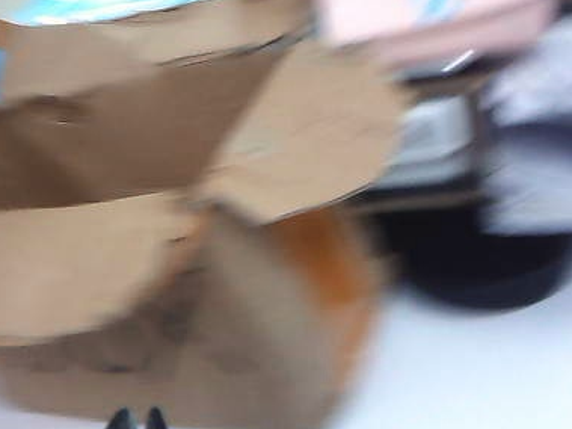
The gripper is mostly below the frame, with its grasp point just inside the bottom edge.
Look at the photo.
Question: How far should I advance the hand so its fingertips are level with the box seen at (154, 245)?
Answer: Around 4.3 in

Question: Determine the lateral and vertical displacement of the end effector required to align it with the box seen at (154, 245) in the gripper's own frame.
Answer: Left by 0.4 in and down by 2.3 in

